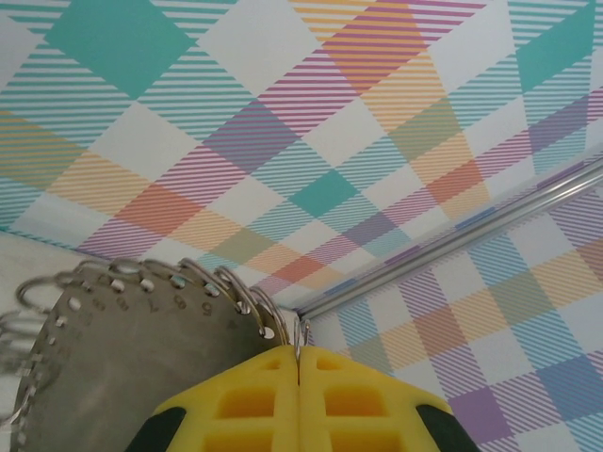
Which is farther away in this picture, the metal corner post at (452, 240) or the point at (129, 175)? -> metal corner post at (452, 240)
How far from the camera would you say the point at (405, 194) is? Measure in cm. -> 64.7
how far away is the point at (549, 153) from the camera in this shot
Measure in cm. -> 65.3
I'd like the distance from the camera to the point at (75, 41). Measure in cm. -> 31.3
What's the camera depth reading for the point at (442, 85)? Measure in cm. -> 45.7
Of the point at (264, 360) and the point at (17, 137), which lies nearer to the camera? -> point at (264, 360)
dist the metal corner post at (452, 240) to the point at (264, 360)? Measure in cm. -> 82.3
